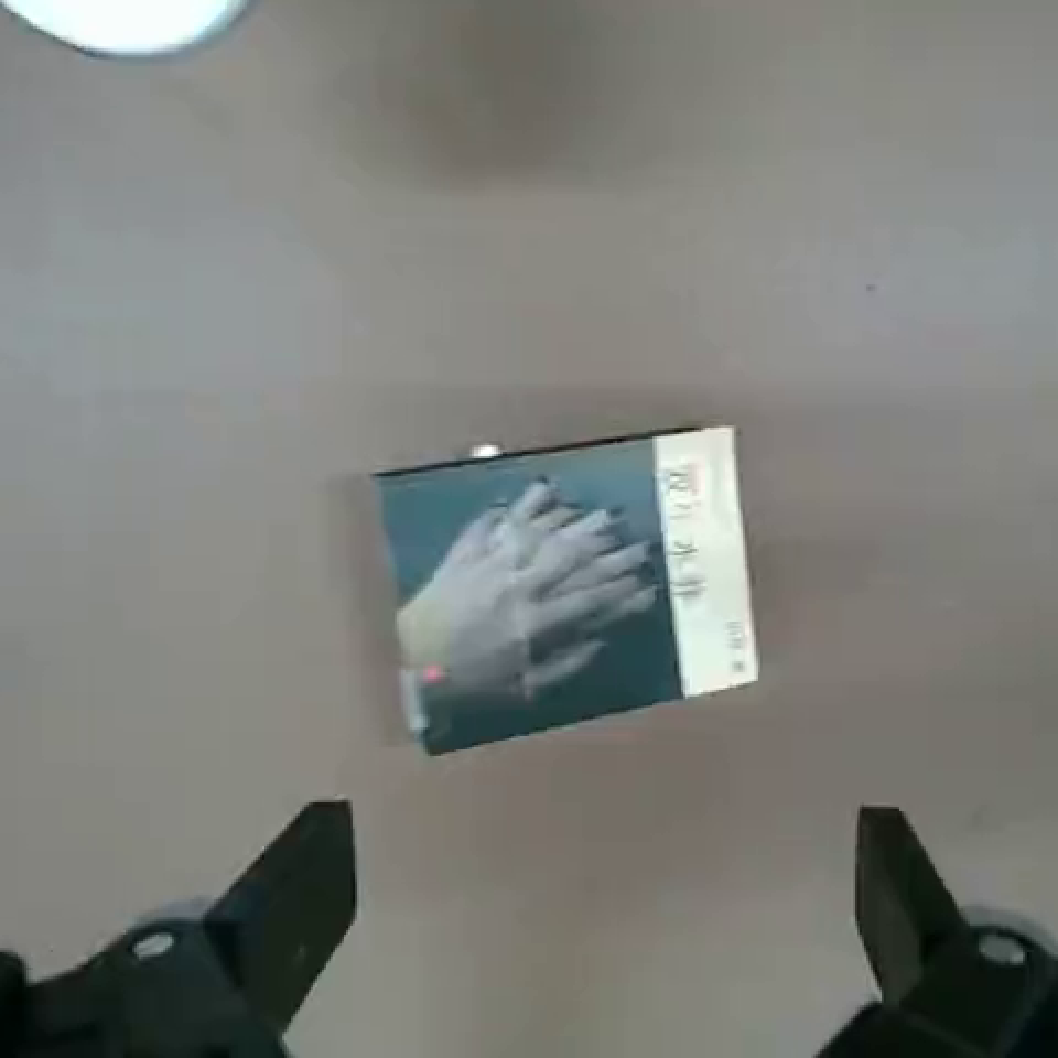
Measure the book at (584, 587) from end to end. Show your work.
True size ≈ 21.0 cm
Edge pixels: (397, 614), (746, 565)
Size in the image = √((746 − 397)² + (614 − 565)²) = 352 px
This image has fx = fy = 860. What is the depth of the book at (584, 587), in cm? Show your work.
Distance = focal length × true size ÷ size in the image = 860 × 21.0 ÷ 352 = 51.3 cm
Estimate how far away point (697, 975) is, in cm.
60.3
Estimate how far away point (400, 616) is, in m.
0.468
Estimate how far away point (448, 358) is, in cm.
48.3
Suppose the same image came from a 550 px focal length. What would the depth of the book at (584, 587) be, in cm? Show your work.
Distance = focal length × true size ÷ size in the image = 550 × 21.0 ÷ 352 = 32.8 cm
